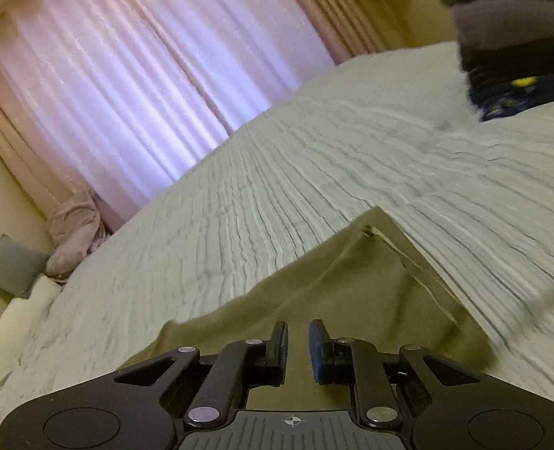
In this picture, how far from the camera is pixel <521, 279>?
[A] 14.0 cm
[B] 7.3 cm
A
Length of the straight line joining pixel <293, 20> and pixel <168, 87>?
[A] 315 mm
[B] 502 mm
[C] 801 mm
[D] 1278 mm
C
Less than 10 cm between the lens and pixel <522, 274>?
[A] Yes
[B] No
B
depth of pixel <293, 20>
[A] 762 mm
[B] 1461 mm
B
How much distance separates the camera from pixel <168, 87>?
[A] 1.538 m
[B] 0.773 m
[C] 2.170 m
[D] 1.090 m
A
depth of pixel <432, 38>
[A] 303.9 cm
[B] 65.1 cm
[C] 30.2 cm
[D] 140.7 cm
D
